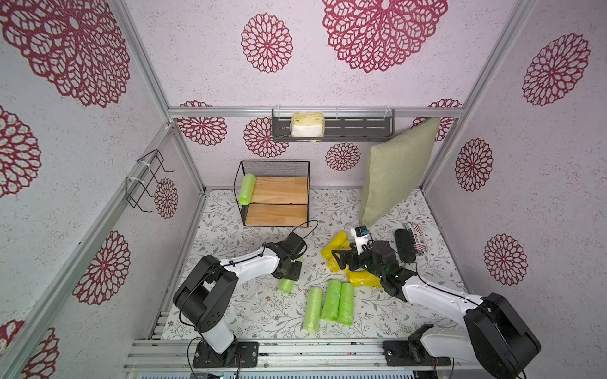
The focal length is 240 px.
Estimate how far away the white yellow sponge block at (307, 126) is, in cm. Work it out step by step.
Edge pixels: (307, 111), (307, 141)
Physical size ≈ 11.5 cm
Size in the image = 141 - 111 = 30 px
Depth = focal length × physical size / size in the image = 240 × 11.5 / 30 = 92.0 cm
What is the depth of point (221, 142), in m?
1.07
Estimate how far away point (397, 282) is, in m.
0.63
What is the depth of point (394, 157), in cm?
84.6
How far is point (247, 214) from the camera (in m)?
1.10
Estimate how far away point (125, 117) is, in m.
0.74
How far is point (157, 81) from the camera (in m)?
0.85
